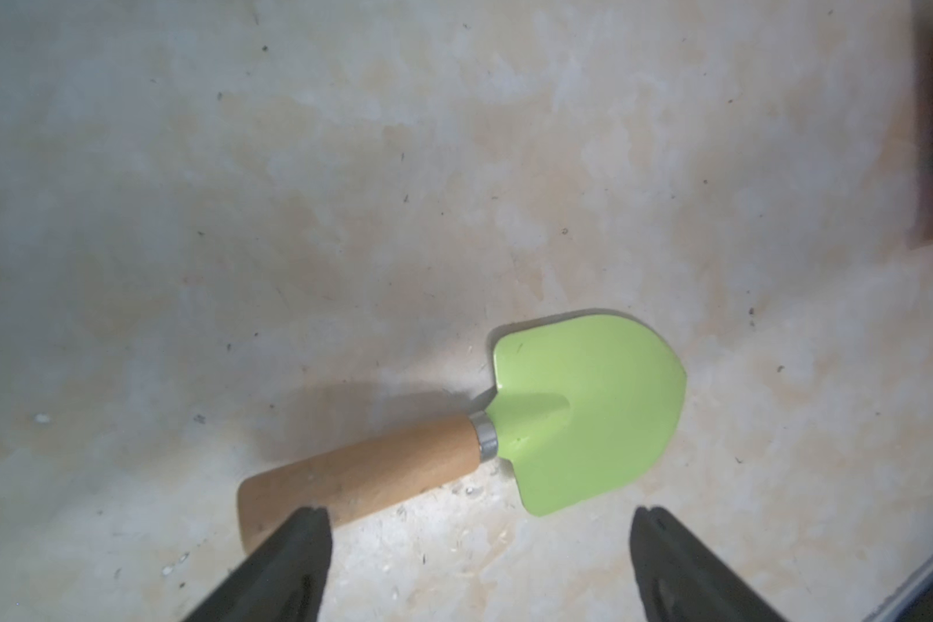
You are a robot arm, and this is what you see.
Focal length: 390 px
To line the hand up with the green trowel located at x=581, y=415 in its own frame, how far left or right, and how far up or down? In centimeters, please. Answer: The in-plane displacement from the gripper axis to the green trowel located at x=581, y=415 amounts to 5.1 cm to the right and 3.8 cm down.
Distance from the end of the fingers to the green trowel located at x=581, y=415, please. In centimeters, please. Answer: About 9.8 cm from the green trowel located at x=581, y=415.
